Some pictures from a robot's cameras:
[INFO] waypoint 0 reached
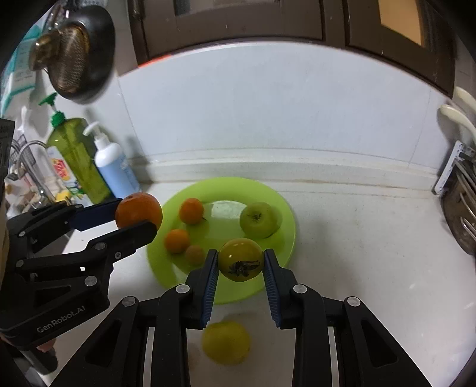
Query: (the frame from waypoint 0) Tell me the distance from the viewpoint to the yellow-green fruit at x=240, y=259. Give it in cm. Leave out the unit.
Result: 10.9
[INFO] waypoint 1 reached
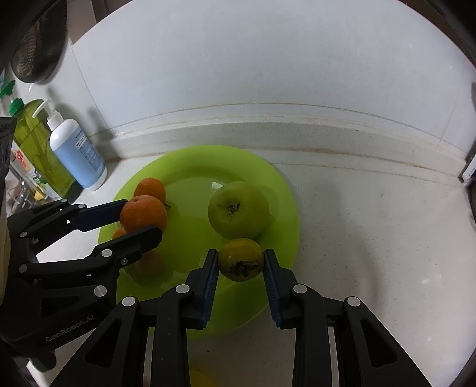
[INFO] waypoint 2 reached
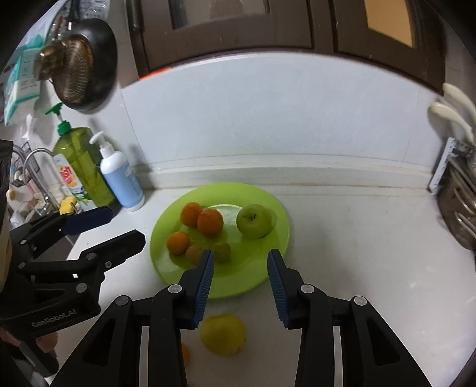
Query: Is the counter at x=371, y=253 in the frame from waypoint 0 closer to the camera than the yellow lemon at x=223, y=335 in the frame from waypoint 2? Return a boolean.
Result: false
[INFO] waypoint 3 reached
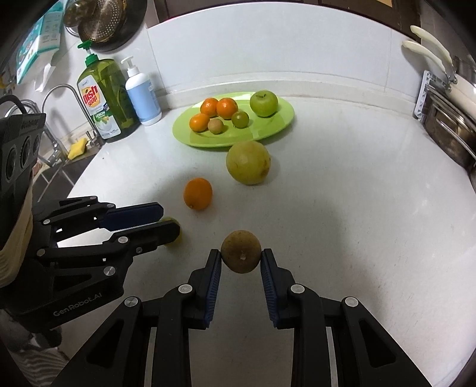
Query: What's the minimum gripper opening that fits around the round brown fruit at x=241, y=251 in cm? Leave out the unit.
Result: 2.7
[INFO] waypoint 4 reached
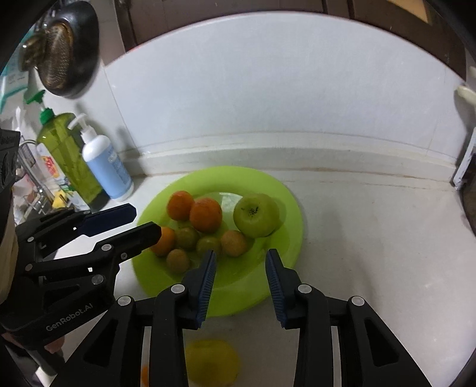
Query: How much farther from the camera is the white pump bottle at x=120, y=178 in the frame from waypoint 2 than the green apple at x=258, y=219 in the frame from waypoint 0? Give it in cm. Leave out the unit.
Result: 7.1
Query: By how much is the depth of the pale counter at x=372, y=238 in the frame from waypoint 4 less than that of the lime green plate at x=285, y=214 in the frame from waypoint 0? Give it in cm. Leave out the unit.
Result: 7.5
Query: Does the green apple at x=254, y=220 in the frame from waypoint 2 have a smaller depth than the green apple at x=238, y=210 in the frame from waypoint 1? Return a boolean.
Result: false
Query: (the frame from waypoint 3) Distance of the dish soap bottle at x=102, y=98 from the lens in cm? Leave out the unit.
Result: 27.1
